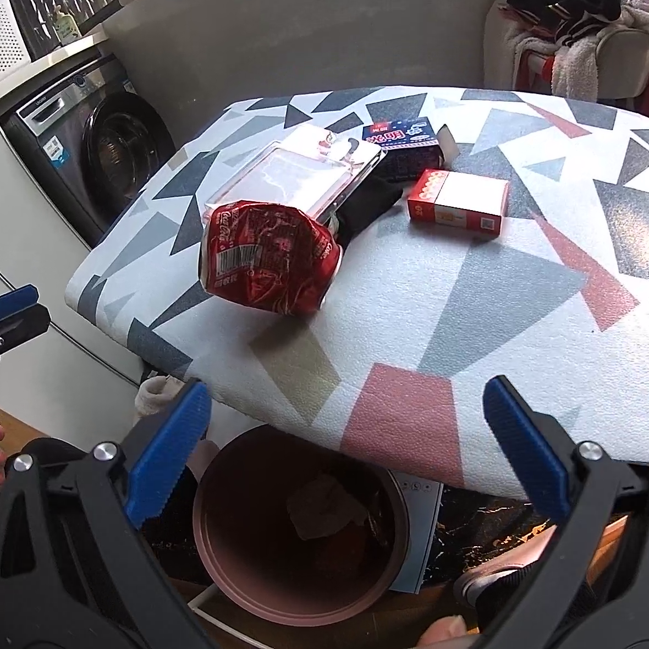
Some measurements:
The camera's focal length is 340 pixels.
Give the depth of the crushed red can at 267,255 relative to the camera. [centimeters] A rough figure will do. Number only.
23

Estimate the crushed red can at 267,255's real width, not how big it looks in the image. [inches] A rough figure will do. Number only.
4

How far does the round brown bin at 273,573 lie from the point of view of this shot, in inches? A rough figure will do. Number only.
13

